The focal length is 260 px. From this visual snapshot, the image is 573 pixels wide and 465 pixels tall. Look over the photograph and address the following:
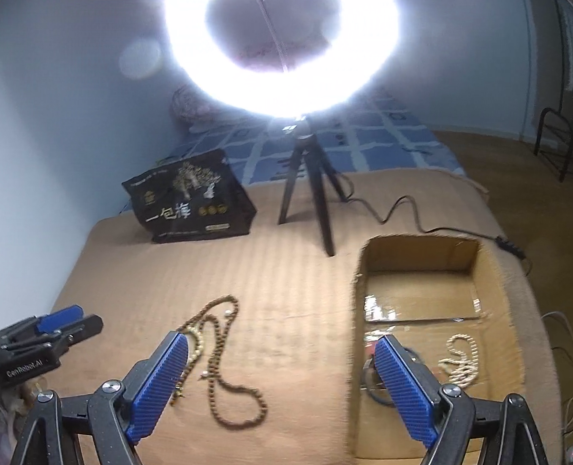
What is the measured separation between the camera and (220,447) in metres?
0.20

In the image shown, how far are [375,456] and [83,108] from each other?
1016 mm

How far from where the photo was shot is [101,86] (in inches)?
23.99

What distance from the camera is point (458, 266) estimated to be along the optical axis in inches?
11.68

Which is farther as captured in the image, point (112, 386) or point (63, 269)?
point (63, 269)

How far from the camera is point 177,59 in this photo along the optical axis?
0.852 feet

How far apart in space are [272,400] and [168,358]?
20.8 centimetres

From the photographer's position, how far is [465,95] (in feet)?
3.97

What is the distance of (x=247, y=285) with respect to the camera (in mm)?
375

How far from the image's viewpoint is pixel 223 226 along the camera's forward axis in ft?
1.49

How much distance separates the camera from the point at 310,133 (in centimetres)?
33.6

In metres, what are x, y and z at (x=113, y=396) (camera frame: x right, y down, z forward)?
(-0.055, 0.051, 0.057)

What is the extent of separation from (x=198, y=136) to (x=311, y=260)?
93.6cm

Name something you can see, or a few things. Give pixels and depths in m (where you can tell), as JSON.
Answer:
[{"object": "dark ring", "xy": [378, 395]}, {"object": "box", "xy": [488, 273], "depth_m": 0.242}]

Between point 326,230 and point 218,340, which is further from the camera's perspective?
point 326,230

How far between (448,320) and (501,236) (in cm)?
22.0

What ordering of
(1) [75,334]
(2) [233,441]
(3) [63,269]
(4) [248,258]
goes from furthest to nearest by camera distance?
1. (3) [63,269]
2. (4) [248,258]
3. (2) [233,441]
4. (1) [75,334]

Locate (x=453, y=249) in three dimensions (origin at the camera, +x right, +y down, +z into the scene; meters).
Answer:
(0.216, 0.016, 0.285)
